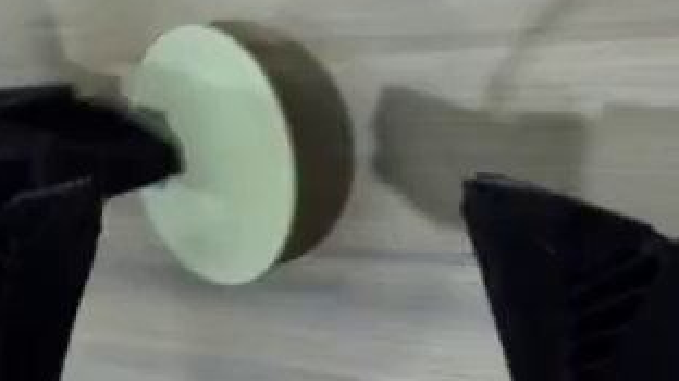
- pixel <170, 96> depth: 13.8 inches.
- true distance pixel <270, 277> to pixel <423, 75>: 4.7 inches.
- Euclidean pixel <170, 96>–pixel <168, 279>: 3.8 inches.
- pixel <449, 1> distance to camera: 12.2 inches.
- depth at pixel <634, 157>: 11.7 inches.
